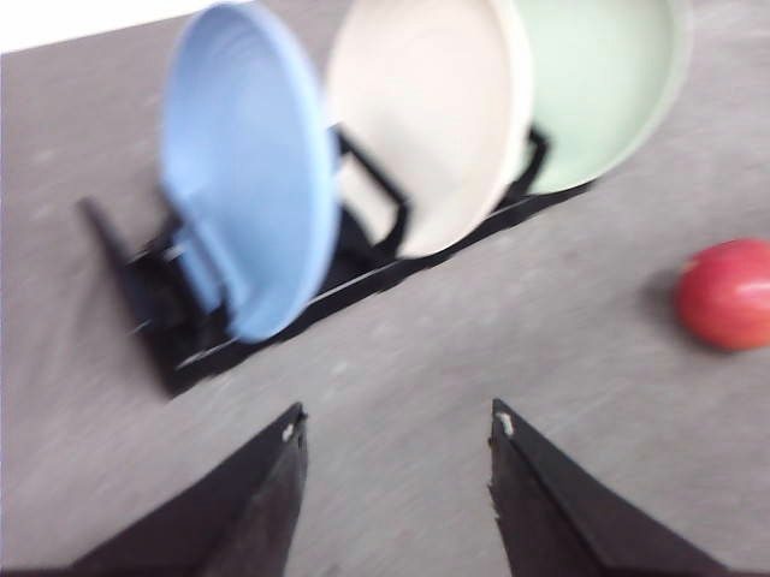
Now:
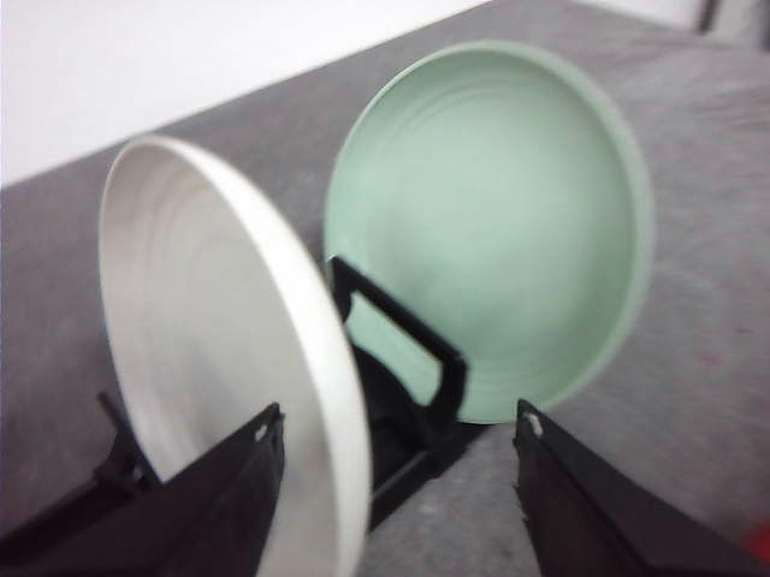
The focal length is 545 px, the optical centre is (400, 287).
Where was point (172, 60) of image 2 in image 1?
out of view
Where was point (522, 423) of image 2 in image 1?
on the gripper
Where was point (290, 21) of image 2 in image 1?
out of view
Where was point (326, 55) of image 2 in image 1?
out of view
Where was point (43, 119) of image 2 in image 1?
out of view
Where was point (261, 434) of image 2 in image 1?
on the gripper
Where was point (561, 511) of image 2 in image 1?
on the gripper
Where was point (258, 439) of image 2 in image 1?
on the gripper
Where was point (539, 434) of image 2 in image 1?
on the gripper
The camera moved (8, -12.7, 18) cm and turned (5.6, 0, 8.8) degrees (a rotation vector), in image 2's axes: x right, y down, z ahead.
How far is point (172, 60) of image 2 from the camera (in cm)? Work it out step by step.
In image 1: out of view, so can't triangulate
Depth ≈ 56.0 cm
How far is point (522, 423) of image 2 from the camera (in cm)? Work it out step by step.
In image 1: it moves with the camera, so can't triangulate
Depth ≈ 11.6 cm
